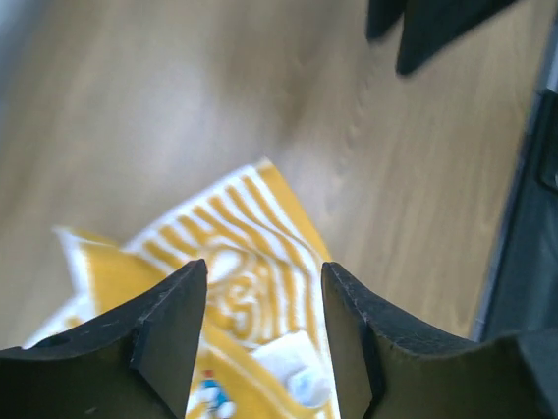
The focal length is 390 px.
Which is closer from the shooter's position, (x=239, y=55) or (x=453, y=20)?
(x=453, y=20)

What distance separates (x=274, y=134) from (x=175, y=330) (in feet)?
0.844

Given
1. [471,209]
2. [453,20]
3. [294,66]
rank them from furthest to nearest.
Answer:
[471,209]
[294,66]
[453,20]

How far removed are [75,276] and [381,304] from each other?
0.852 ft

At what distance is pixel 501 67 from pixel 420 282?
0.837ft

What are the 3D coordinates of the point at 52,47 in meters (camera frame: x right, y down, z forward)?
(-0.174, -0.124, 0.297)

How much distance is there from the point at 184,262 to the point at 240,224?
55mm

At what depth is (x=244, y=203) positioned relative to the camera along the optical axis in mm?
325

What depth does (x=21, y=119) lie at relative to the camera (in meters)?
0.286

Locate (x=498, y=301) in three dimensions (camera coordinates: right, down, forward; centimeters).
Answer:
(22.6, 9.5, 38.9)

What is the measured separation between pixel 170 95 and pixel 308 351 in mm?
245

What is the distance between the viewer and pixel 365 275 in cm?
35.1

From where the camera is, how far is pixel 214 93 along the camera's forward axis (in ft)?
1.079

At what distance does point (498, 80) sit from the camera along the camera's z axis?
420mm

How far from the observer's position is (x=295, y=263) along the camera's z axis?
33.2 centimetres

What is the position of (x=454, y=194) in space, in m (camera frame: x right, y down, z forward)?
(0.177, -0.015, 0.388)

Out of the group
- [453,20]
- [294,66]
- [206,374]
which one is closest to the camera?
[453,20]

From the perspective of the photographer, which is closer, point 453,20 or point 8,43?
point 453,20

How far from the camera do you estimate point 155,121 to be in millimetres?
313

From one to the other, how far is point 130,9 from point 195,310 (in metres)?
0.288

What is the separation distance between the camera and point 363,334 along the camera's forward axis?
80mm

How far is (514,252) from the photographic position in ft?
1.317
